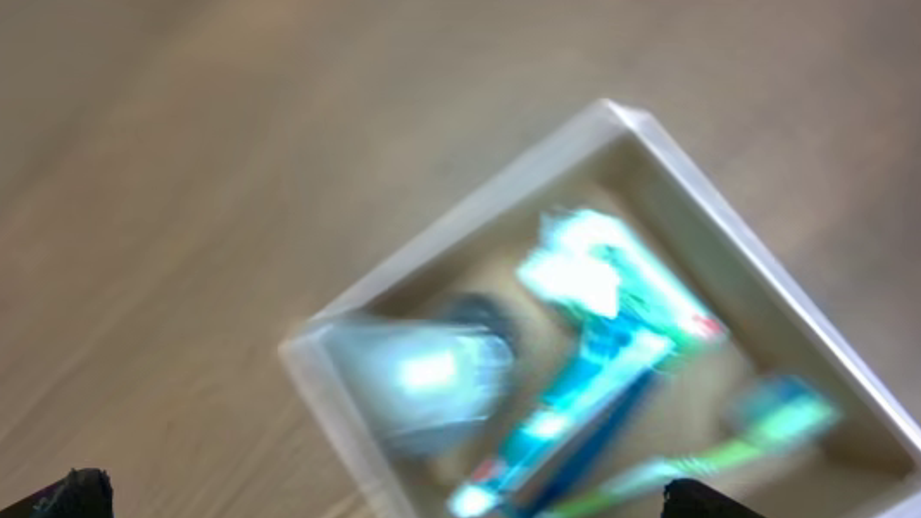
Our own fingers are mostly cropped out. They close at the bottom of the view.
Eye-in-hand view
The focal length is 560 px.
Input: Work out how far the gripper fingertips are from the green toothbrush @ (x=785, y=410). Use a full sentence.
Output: The distance separating the green toothbrush @ (x=785, y=410) from the fingertips is 24 centimetres.
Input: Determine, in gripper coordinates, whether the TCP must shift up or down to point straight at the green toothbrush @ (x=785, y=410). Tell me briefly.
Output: Go down.
